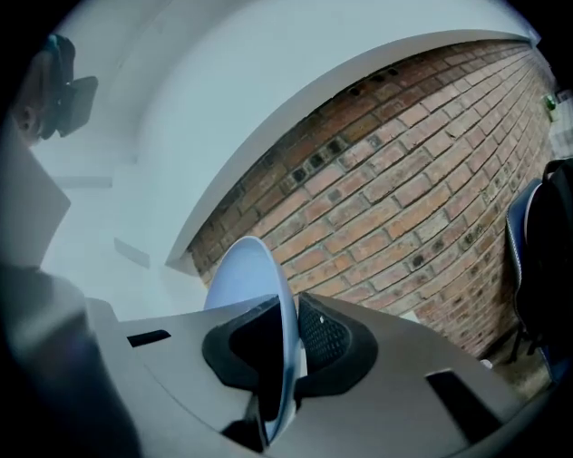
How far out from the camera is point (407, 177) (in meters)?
0.287

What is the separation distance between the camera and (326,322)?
72mm

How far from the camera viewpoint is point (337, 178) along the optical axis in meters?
0.365

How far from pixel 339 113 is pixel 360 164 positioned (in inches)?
7.02

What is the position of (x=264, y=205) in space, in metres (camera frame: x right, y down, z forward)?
(-0.077, -0.082, 0.471)

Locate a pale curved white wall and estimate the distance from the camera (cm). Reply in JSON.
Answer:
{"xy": [225, 106], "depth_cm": 28.9}

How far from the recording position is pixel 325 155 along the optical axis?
0.368 meters

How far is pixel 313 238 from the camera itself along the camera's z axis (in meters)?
0.415

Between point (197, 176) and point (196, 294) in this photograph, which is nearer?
point (197, 176)

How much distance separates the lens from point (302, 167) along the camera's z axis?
15.77 inches

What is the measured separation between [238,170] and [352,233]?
386 mm

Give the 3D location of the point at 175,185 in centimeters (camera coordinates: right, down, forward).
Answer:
(-39.2, -15.2, 39.7)

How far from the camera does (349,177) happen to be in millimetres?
352

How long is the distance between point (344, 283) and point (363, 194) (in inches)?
10.64

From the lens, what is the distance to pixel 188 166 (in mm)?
364

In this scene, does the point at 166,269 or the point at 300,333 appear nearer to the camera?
the point at 300,333

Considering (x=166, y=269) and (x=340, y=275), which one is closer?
(x=340, y=275)

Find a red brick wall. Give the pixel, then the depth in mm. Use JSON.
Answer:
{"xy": [405, 195], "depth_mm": 296}

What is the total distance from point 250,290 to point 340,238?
0.296 meters
